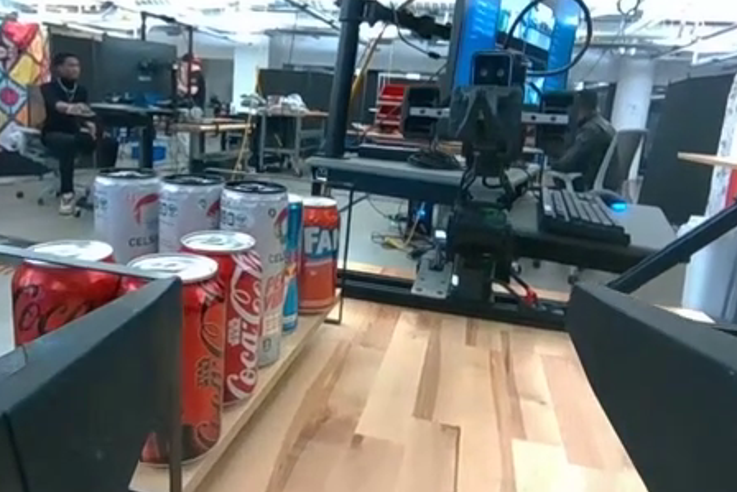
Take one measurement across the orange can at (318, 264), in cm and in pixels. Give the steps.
Actual span ≈ 12.8 cm
Endpoints: (316, 314), (322, 197)
Apparent span = sqrt((322 - 316)^2 + (314 - 197)^2) = 117 px
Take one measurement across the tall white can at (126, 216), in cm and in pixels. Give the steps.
Actual span ≈ 5.3 cm
Endpoints: (94, 216), (158, 216)
Apparent span = 158 - 94 = 64 px
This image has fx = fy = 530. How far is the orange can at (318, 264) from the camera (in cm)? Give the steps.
Depth = focal length * actual span / apparent span = 530 * 12.8 / 117 = 58.0 cm
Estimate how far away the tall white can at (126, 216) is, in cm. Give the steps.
Depth = focal length * actual span / apparent span = 530 * 5.3 / 64 = 43.9 cm
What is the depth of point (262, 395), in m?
0.434
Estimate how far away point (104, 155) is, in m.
4.365
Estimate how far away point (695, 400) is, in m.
0.075
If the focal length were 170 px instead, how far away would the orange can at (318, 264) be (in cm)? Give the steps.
Depth = focal length * actual span / apparent span = 170 * 12.8 / 117 = 18.6 cm
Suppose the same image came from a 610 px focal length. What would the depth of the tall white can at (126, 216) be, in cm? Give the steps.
Depth = focal length * actual span / apparent span = 610 * 5.3 / 64 = 50.5 cm
